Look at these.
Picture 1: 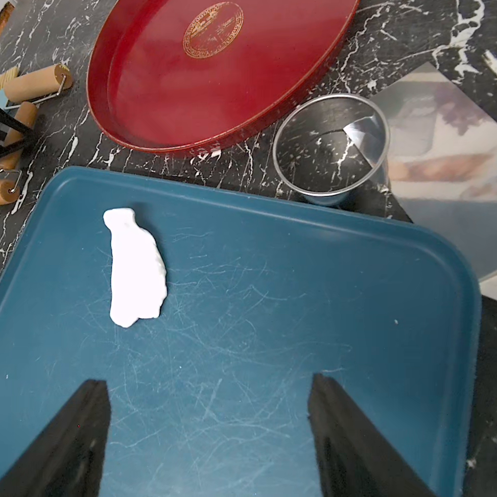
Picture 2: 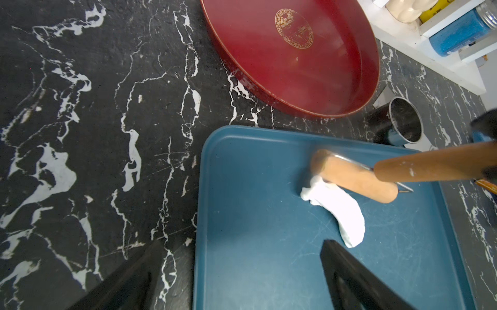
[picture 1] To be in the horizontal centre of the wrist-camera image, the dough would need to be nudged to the right.
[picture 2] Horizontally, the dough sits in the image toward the right.
